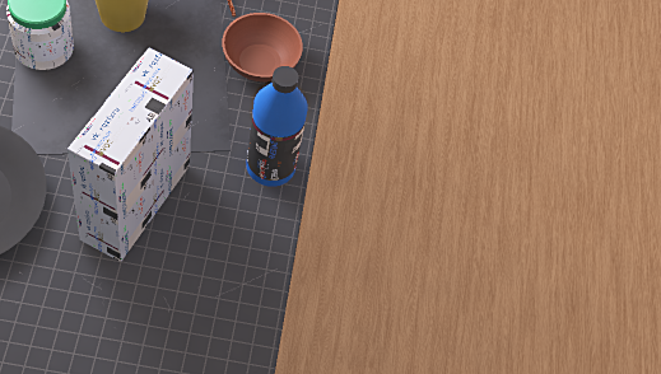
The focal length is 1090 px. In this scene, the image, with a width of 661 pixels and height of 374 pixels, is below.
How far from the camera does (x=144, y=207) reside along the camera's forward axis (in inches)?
51.86

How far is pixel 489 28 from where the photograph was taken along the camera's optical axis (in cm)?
271.6

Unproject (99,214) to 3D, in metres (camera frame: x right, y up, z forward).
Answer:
(-0.265, -0.031, 1.253)

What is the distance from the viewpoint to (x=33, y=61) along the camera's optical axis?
1.44 metres

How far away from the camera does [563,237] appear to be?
2.44 meters

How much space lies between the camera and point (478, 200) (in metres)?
2.46

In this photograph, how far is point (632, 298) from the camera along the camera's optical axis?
2383mm

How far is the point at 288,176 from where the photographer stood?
1.41 m

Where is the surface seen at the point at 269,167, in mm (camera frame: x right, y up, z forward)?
(-77, 25, 1378)

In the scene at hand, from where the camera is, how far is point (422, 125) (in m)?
2.54

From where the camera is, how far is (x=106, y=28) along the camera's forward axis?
1.51 meters

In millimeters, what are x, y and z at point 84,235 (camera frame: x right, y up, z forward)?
(-298, -59, 1325)
